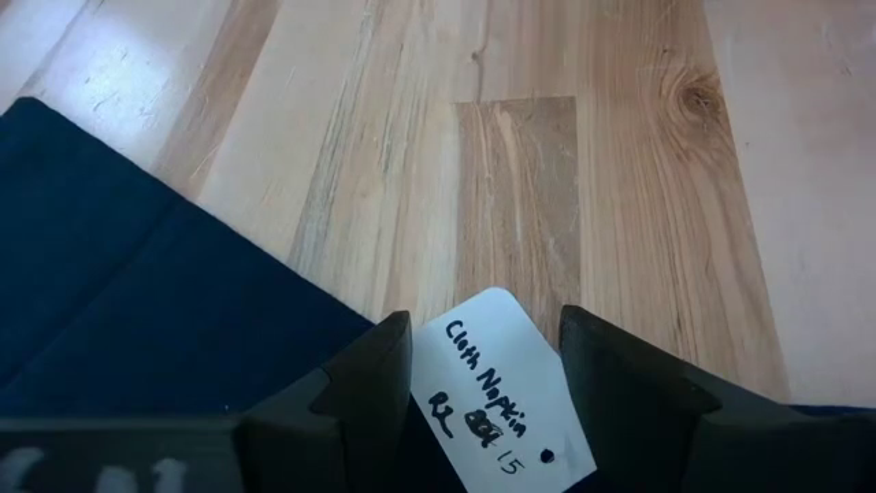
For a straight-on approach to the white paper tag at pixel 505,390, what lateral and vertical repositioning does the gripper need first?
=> 4 millimetres to the right and 9 millimetres down
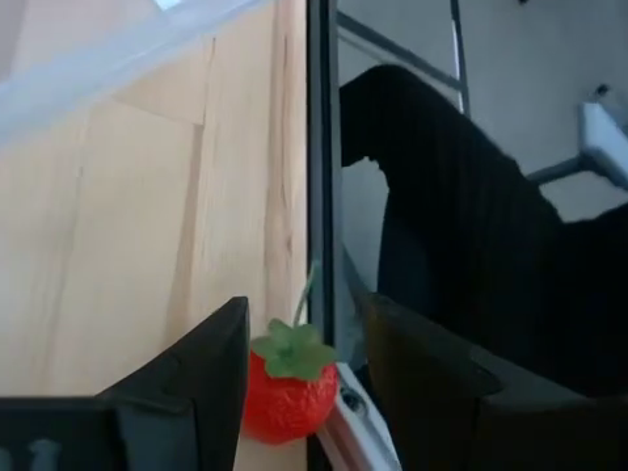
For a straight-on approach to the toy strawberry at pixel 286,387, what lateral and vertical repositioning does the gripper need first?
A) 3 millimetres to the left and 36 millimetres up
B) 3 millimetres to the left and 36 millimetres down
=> B) 3 millimetres to the left and 36 millimetres down
